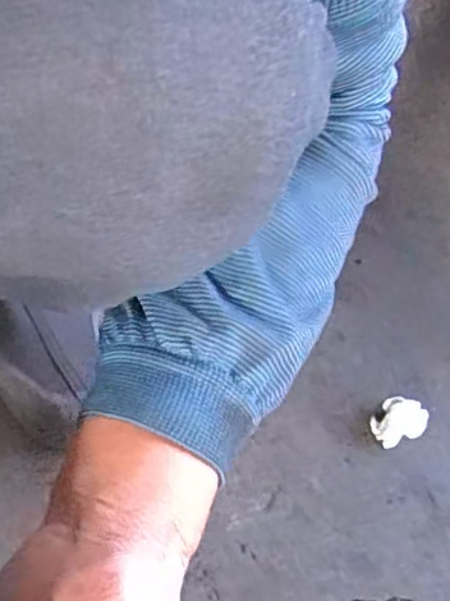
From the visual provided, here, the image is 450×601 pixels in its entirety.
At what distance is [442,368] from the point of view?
26.49 inches

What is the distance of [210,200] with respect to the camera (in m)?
0.209

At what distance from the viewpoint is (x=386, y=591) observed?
0.547 metres

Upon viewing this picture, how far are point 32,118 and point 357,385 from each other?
50.3 centimetres

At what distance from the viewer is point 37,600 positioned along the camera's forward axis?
0.837 feet

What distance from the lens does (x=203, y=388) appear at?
300 mm

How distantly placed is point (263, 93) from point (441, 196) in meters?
0.629

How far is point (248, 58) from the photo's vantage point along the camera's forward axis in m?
0.193

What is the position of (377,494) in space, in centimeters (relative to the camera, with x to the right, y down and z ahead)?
(11.7, 15.3, 59.0)

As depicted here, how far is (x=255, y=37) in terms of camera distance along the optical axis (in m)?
0.193

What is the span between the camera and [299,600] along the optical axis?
526mm

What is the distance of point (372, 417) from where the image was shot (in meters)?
0.615

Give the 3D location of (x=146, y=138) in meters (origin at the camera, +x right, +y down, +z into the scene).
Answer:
(-0.020, -0.039, 0.185)

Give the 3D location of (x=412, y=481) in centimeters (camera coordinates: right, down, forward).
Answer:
(14.5, 14.4, 60.0)
